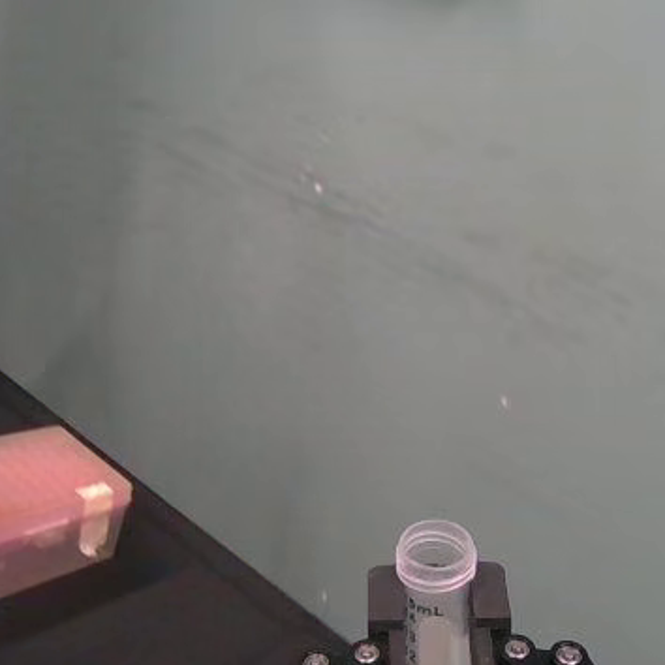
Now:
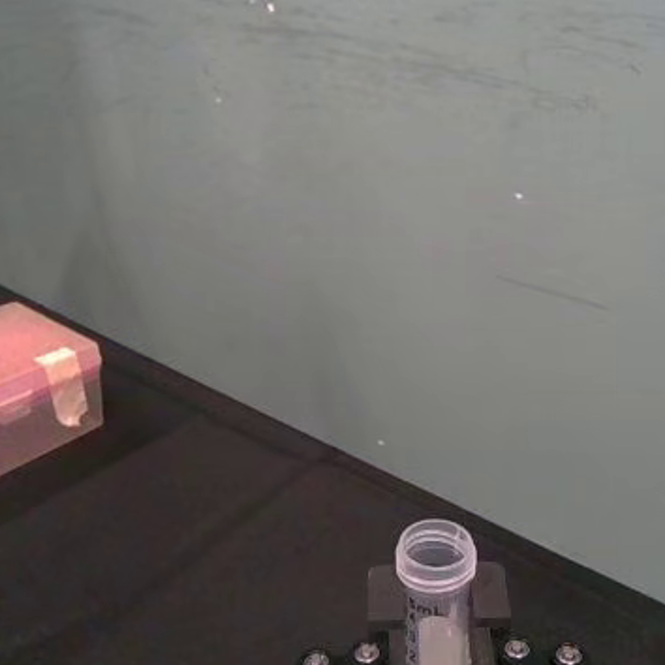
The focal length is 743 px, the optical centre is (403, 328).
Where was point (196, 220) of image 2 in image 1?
[199, 348]
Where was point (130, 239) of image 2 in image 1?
[129, 349]
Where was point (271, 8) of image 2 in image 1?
[318, 188]
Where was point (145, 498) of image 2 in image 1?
[145, 639]
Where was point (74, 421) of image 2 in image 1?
[91, 551]
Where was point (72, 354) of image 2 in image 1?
[109, 491]
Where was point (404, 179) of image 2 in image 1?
[404, 360]
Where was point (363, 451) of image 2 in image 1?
[306, 601]
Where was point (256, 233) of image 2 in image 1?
[254, 374]
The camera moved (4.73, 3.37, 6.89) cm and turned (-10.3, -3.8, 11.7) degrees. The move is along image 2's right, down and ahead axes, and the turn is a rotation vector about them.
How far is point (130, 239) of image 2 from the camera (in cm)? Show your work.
In image 1: (129, 349)
Lens distortion: small
With the camera's turn undone = (129, 349) rotated by (10.3, 3.8, -11.7) degrees = (179, 266)
Parallax in x = 179 - 130 = 49 px
Pixels from centre = 179 - 403 = -224 px
Depth = (focal length * move right - pixels from centre * move ahead) / parallax = (743 * 4.73 - (-224) * 6.89) / 49 = (3514.39 - (-1543.36)) / 49 = 5057.75 / 49 = 103.2 cm
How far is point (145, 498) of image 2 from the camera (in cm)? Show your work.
In image 1: (145, 639)
Lens distortion: small
With the camera's turn undone = (145, 639) rotated by (10.3, 3.8, -11.7) degrees = (262, 525)
Parallax in x = 262 - 145 = 117 px
Pixels from centre = 262 - 403 = -141 px
Depth = (focal length * move right - pixels from centre * move ahead) / parallax = (743 * 4.73 - (-141) * 6.89) / 117 = (3514.39 - (-971.49)) / 117 = 4485.88 / 117 = 38.3 cm
